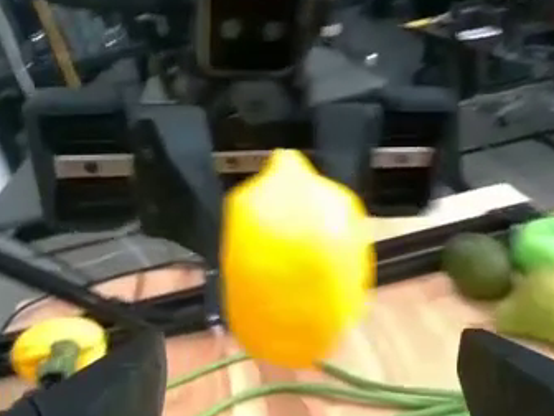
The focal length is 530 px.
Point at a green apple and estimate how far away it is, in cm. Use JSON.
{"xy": [553, 241], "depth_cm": 54.7}
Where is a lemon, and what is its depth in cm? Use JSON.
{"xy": [78, 330], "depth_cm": 59.8}
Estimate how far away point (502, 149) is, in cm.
311.4
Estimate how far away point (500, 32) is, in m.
2.132
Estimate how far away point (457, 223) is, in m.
0.709
